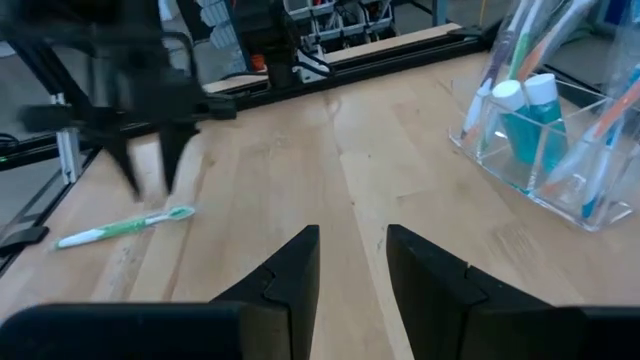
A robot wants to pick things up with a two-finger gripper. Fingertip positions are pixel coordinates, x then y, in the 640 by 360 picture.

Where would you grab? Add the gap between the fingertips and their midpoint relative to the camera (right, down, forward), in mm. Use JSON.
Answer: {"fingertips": [[171, 228], [188, 205]], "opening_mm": 39, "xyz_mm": [-170, 42, 387]}

